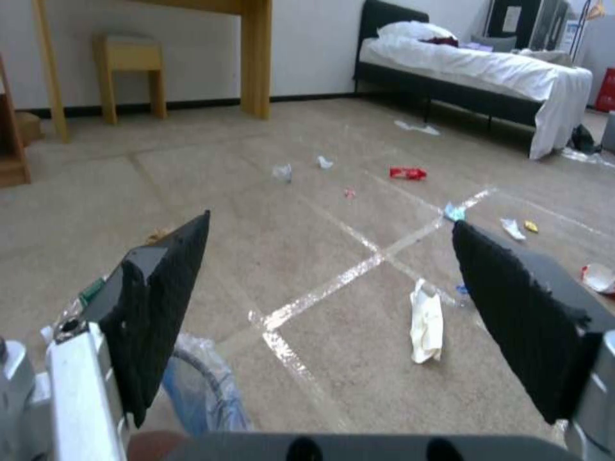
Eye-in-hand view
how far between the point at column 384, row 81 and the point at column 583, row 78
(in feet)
5.8
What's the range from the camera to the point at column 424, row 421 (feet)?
2.2
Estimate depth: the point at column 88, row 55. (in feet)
6.5
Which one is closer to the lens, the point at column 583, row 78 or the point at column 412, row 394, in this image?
point at column 412, row 394
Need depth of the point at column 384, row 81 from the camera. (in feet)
11.1
